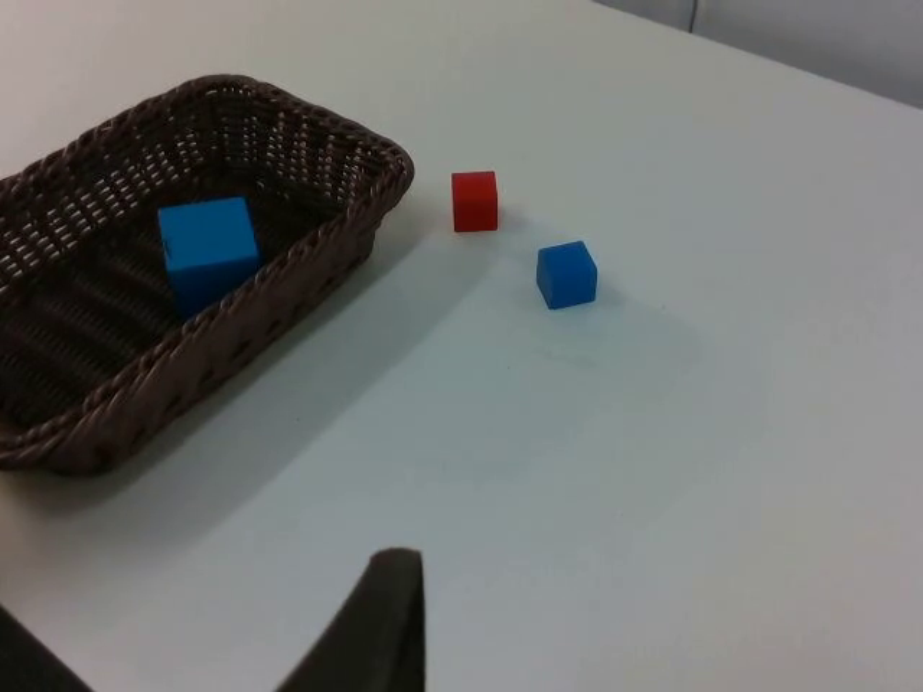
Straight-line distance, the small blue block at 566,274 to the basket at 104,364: 270 mm.
